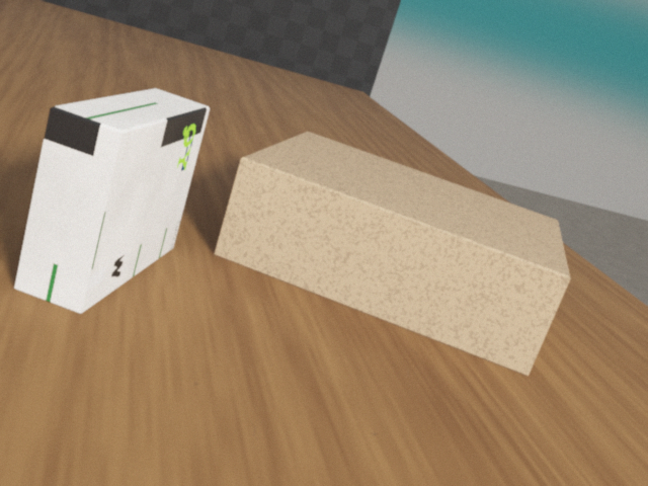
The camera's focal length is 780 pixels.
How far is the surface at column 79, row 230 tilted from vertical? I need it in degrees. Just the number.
0

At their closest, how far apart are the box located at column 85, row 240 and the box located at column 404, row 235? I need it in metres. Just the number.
0.02

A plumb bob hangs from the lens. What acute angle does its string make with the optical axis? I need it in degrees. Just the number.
72

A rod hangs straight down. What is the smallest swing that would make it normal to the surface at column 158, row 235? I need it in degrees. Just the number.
90

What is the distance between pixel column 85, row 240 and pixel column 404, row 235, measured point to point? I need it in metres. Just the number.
0.14

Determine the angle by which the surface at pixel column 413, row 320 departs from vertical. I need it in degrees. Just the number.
0

